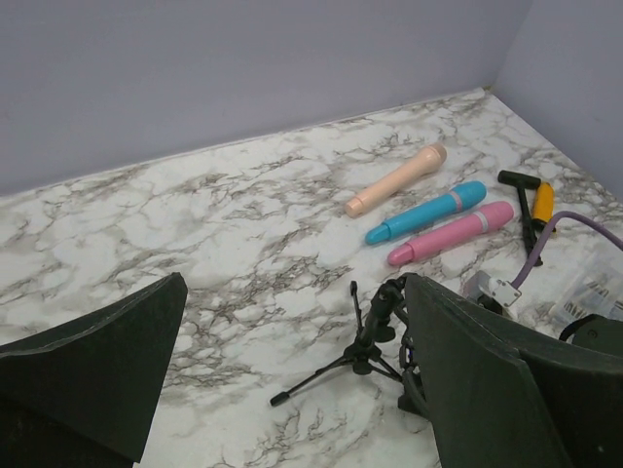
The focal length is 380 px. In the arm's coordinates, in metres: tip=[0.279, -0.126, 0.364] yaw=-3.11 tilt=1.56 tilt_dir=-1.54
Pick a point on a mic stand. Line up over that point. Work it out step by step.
Mic stand: at (387, 299)
Going straight down, the gripper lands at: (282, 456)
Error right in the image ≈ 0.090 m
Error up in the image ≈ 0.102 m
Image right, in the arm's axes = (cos(yaw), sin(yaw)) = (cos(-3.11), sin(-3.11)) = (-1.000, -0.032)
Image up, in the arm's axes = (-sin(yaw), cos(yaw)) = (0.032, -1.000)
Move = error right × image right + error up × image up = 0.090 × (-1.000, -0.032) + 0.102 × (0.032, -1.000) = (-0.087, -0.105) m
Target = tip + move = (0.279, -0.126) + (-0.087, -0.105) = (0.192, -0.231) m
Distance to move = √((-0.087)² + (-0.105)²) = 0.136 m
Lined up before moving (within 0.02 m)? 0.136 ≥ 0.02, so no
